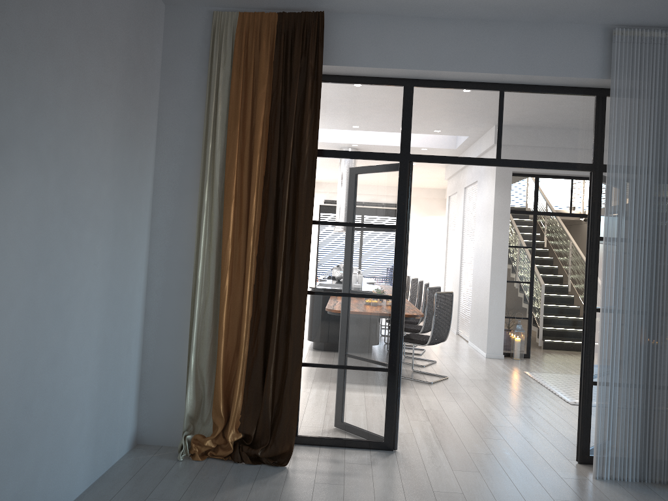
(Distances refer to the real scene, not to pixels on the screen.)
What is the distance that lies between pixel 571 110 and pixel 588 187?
15.6 feet

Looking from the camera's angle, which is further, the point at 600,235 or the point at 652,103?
the point at 600,235

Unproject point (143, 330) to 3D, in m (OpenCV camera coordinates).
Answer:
(-1.32, 0.66, 4.01)

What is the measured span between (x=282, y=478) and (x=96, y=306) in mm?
1524

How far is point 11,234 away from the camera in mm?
2395

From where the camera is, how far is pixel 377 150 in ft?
13.9

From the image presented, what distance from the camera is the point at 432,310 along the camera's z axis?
24.8ft

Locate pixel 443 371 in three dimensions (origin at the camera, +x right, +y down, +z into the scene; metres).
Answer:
(1.35, 1.68, 7.13)

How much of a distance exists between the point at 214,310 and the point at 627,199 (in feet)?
9.55

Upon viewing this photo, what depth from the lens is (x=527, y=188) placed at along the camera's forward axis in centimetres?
853

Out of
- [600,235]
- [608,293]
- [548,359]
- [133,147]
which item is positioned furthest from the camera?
[548,359]

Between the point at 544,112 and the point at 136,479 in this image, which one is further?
the point at 544,112

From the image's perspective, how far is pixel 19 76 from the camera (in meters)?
2.38

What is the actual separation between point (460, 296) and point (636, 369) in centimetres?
675

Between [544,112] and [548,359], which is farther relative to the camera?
[548,359]

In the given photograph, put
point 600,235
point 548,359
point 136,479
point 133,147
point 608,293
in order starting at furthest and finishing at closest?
point 548,359 → point 600,235 → point 608,293 → point 133,147 → point 136,479

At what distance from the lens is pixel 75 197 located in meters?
2.93

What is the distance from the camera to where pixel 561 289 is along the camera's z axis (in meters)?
10.9

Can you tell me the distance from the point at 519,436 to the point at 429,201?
1238 centimetres

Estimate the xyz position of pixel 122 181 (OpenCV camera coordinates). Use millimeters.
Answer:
(-1283, -329, 3506)

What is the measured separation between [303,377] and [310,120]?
1.83m

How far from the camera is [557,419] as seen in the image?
17.2 feet

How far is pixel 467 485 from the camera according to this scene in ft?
11.9
